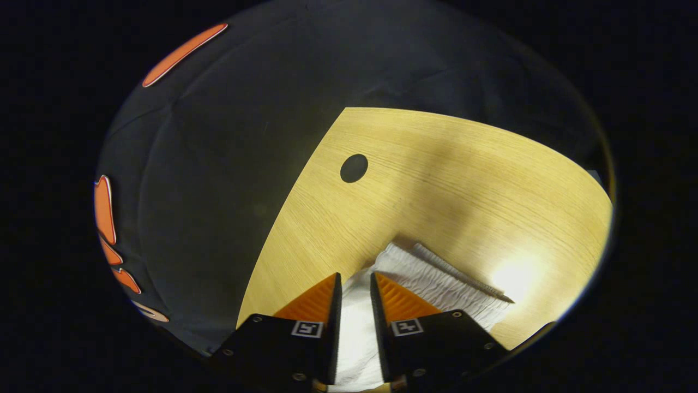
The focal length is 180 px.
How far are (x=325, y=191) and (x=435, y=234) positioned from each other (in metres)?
0.204

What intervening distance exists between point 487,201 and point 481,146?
8.6 cm

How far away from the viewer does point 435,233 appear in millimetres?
178

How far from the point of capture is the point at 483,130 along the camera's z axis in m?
0.172

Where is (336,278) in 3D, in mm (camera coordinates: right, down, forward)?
(-11, 73, 131)

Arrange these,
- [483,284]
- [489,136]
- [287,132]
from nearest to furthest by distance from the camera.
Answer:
[483,284]
[489,136]
[287,132]

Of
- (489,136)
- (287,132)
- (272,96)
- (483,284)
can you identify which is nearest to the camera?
(483,284)

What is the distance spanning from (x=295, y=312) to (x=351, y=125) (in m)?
0.368

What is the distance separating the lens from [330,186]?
1.010 feet

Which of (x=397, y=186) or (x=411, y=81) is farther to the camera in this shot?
(x=411, y=81)

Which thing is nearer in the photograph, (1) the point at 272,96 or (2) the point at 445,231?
(2) the point at 445,231

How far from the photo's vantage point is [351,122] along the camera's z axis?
1.128 ft

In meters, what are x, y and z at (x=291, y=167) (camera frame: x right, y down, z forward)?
(-0.127, -0.081, 0.358)

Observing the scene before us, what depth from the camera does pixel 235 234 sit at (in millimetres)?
312

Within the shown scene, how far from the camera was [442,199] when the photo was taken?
0.612 ft

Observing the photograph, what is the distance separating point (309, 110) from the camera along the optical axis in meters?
0.313

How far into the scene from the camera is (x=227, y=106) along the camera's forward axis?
18.6 centimetres

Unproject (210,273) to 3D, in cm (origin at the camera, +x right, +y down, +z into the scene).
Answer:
(-33.6, 19.8, 28.4)

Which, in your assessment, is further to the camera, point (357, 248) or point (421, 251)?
point (357, 248)

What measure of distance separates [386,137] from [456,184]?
0.489ft

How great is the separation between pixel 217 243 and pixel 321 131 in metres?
0.366

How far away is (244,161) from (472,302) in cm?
38.9

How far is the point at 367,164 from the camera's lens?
0.274 meters
